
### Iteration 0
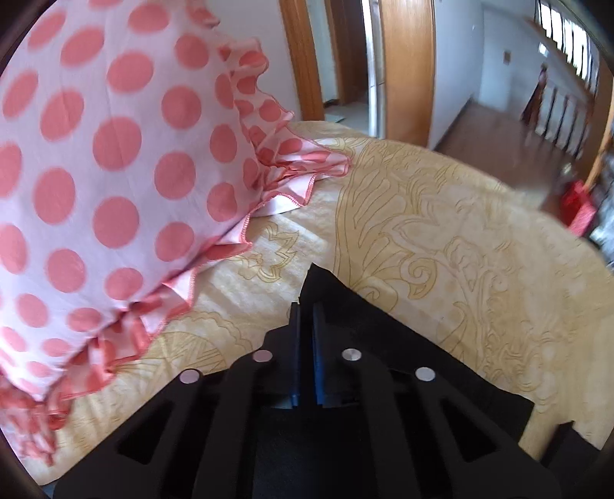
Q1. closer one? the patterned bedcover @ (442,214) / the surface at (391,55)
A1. the patterned bedcover @ (442,214)


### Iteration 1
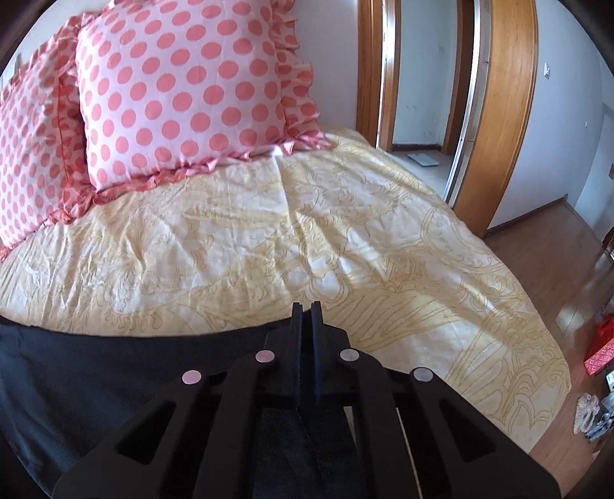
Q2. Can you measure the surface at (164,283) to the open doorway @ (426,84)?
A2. about 265.1 cm


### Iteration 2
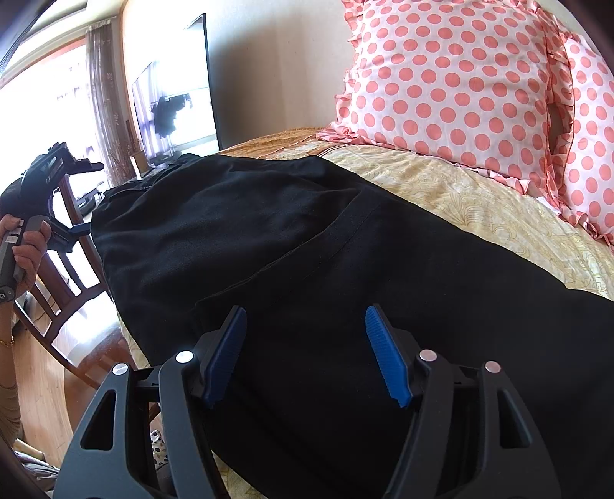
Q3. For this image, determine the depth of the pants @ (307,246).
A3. about 15.9 cm

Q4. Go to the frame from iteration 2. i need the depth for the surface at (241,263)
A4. about 15.1 cm

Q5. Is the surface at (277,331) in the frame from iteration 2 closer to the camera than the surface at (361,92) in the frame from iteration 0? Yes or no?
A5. yes

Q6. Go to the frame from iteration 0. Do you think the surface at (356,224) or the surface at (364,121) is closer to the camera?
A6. the surface at (356,224)

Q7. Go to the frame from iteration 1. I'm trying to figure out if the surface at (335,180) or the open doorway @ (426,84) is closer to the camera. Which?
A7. the surface at (335,180)

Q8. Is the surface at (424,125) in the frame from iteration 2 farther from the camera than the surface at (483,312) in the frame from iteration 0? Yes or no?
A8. yes

